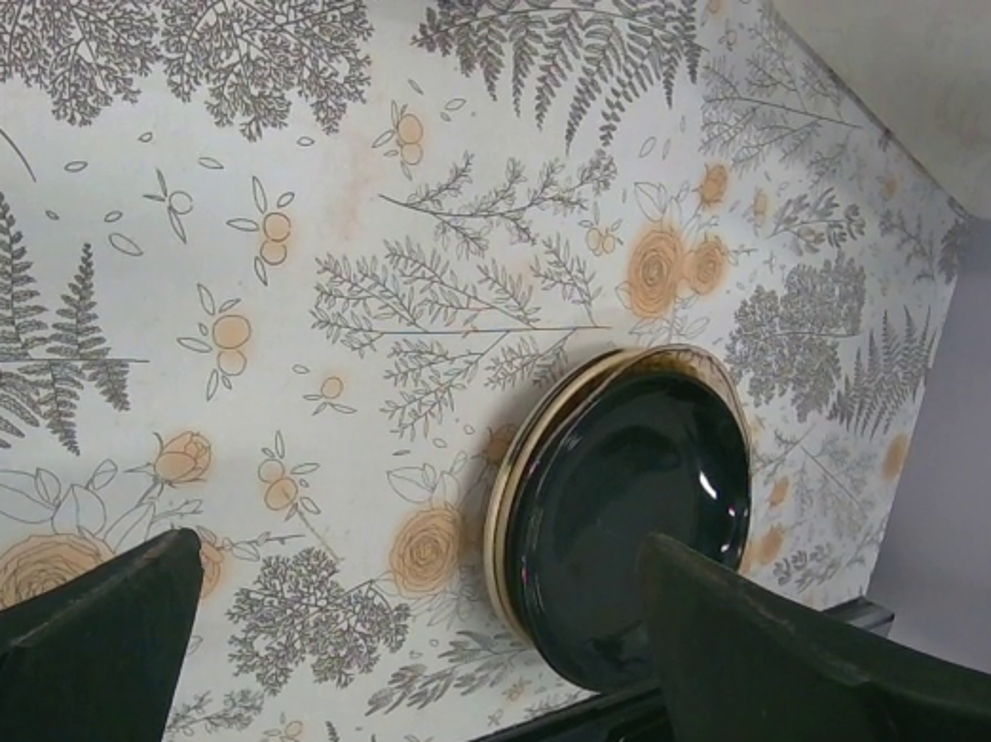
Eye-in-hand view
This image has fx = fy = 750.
Is the black plate at (648, 460) still farther away than 6 centimetres along the line the tool tip is pointing? (Y/N) -> Y.
Say whether the arm needs to shift left or right to align with the black plate at (648, 460). -> right
